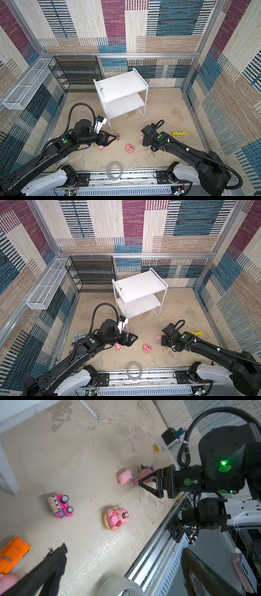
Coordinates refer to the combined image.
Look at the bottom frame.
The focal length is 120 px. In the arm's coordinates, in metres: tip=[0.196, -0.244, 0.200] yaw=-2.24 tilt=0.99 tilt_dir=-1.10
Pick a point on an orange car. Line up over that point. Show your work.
Orange car: at (10, 555)
Where the gripper would land: (73, 546)
Error right in the image: about -0.090 m
Error up in the image: about -0.007 m
Image right, in the arm's axes = (cos(yaw), sin(yaw)) = (cos(-2.24), sin(-2.24)) = (-0.620, -0.784)
Image up, in the arm's axes = (-sin(yaw), cos(yaw)) = (0.784, -0.620)
Move = error right * image right + error up * image up = -0.090 * (-0.620, -0.784) + (-0.007) * (0.784, -0.620) = (0.050, 0.075) m
Target = tip + move = (0.196, -0.244) + (0.050, 0.075) = (0.246, -0.169) m
Distance to move = sqrt(0.050^2 + 0.075^2) = 0.090 m
Lined up already (within 0.02 m)? 0.090 >= 0.02, so no
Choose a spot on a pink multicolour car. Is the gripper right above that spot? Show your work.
Pink multicolour car: at (60, 506)
Where the gripper would land: (73, 546)
Error right in the image: about -0.038 m
Error up in the image: about 0.068 m
Image right, in the arm's axes = (cos(yaw), sin(yaw)) = (cos(-2.24), sin(-2.24)) = (-0.620, -0.784)
Image up, in the arm's axes = (-sin(yaw), cos(yaw)) = (0.784, -0.620)
Move = error right * image right + error up * image up = -0.038 * (-0.620, -0.784) + 0.068 * (0.784, -0.620) = (0.077, -0.012) m
Target = tip + move = (0.196, -0.244) + (0.077, -0.012) = (0.273, -0.256) m
Distance to move = sqrt(0.077^2 + (-0.012)^2) = 0.078 m
Lined up (within 0.02 m)? 0.078 >= 0.02, so no
